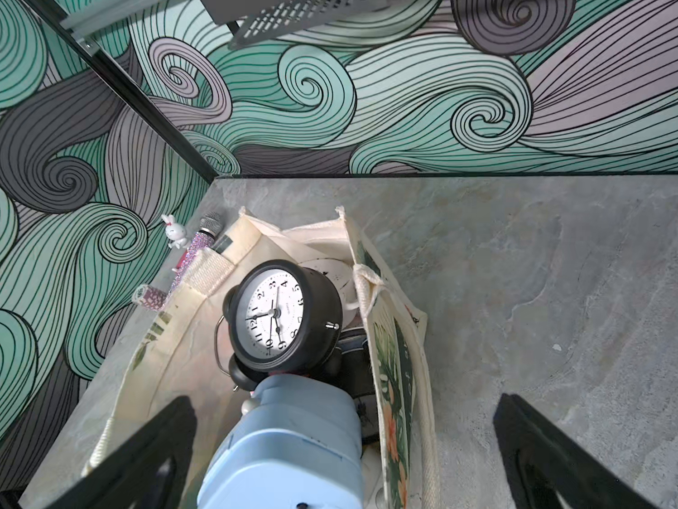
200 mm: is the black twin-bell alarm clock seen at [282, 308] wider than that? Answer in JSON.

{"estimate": false}

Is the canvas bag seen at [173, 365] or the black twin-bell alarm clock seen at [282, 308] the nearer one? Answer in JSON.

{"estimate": "black twin-bell alarm clock"}

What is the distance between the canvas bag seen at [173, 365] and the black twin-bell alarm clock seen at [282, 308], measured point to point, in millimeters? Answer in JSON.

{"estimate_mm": 126}

